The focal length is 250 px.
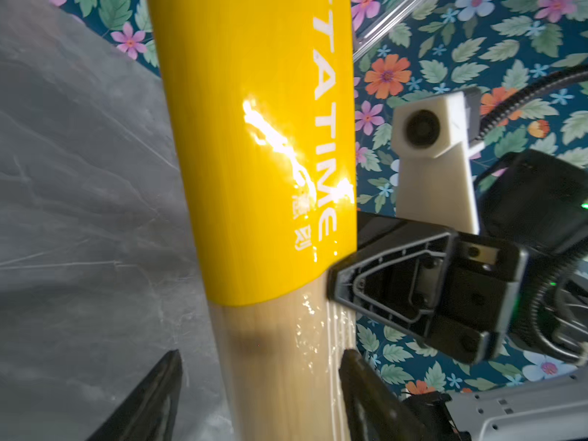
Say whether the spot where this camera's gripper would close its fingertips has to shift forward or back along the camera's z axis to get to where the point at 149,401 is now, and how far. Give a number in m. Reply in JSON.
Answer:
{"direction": "back", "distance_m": 0.031}

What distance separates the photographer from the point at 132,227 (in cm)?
24.6

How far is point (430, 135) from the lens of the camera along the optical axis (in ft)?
0.53

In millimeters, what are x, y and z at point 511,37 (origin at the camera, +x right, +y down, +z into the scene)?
(511, -407, 663)

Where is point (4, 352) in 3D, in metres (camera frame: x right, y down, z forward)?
(-0.172, 0.074, 0.124)

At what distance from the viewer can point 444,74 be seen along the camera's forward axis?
2.321ft

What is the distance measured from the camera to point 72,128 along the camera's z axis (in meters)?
0.24

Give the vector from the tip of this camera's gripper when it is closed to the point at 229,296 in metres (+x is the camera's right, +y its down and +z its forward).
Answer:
(-0.016, -0.022, 0.010)

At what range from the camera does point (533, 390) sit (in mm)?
355

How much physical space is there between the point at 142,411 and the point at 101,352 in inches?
6.30

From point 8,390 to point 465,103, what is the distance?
302mm

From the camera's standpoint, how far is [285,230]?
101 millimetres

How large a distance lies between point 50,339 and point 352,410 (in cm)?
19.4

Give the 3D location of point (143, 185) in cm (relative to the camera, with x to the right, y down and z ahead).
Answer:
(-19.2, -4.2, 29.2)

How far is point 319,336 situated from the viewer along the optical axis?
121 millimetres

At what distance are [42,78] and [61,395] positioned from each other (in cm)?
29.9

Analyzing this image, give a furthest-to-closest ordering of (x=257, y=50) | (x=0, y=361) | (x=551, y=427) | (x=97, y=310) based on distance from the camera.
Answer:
(x=551, y=427), (x=97, y=310), (x=0, y=361), (x=257, y=50)

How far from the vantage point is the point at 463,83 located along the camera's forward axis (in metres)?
0.69

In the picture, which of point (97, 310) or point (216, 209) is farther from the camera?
point (97, 310)

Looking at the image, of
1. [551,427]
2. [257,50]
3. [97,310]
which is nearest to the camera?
[257,50]

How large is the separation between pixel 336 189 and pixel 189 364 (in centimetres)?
21.7

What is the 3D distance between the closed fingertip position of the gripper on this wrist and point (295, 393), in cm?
3.6

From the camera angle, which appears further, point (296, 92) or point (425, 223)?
point (425, 223)

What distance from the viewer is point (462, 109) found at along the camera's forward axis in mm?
153

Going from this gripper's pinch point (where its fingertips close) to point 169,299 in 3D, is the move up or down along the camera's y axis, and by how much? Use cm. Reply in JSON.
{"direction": "down", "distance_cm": 2.6}

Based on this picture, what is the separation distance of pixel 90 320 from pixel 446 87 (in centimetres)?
86.3

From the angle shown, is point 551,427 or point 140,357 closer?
point 140,357
